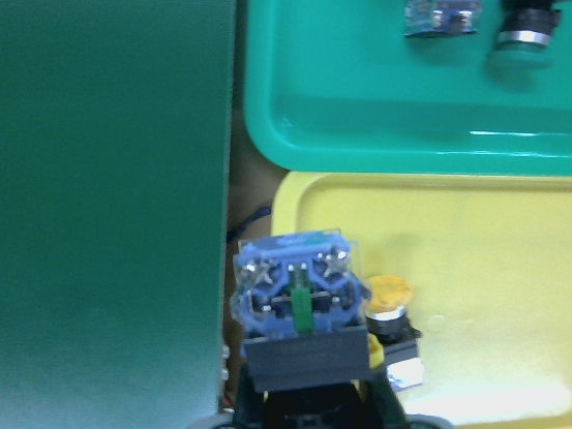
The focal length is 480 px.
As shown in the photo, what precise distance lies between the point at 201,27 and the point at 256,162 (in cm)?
10.7

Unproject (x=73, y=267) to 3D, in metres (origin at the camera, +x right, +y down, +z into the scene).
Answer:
(-0.100, 0.025, 0.225)

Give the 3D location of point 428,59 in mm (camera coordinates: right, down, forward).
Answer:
(89, -97, 300)

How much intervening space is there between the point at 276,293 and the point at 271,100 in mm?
164

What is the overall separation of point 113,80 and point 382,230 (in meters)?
0.198

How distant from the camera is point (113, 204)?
0.724 ft

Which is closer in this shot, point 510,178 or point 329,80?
point 329,80

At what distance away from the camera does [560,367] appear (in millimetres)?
392

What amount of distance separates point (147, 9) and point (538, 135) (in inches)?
10.38

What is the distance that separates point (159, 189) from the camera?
8.78 inches

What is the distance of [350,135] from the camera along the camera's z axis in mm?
295

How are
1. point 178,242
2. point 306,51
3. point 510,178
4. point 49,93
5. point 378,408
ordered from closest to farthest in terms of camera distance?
point 378,408 → point 49,93 → point 178,242 → point 306,51 → point 510,178

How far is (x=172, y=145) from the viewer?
0.219 meters

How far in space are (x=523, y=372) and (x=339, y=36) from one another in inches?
11.84

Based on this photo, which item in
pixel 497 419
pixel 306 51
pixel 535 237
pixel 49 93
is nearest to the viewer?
pixel 49 93

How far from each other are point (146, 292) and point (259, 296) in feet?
0.390

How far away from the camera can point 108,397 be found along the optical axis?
246 millimetres

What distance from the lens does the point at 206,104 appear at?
21.7 cm

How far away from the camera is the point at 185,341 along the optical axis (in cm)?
24.7

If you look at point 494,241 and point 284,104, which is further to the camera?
point 494,241

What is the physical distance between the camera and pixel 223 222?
23.5 centimetres

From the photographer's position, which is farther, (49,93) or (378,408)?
(49,93)

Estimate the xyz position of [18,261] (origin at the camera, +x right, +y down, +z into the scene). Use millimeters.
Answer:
(-124, 21, 219)
